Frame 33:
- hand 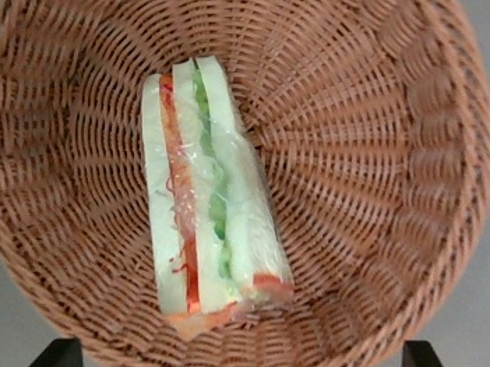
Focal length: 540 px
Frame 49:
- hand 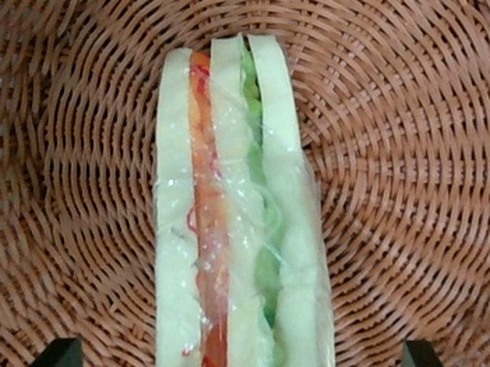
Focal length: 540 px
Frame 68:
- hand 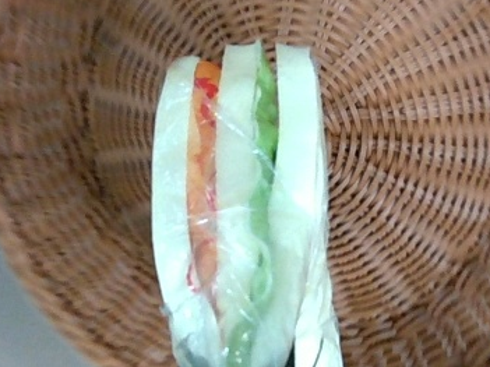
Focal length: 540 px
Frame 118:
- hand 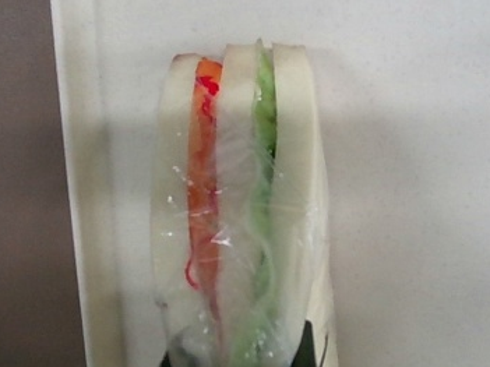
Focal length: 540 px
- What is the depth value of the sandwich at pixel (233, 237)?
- about 13.5cm
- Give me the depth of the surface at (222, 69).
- about 16.0cm
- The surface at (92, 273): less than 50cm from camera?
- yes
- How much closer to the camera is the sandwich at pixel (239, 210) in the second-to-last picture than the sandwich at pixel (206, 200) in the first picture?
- 12.0cm
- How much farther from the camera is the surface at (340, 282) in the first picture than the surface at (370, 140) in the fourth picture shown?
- 15.0cm
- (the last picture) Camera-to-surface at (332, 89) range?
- about 18.7cm
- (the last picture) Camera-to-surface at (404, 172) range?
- about 18.9cm
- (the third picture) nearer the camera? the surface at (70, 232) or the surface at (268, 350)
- the surface at (268, 350)
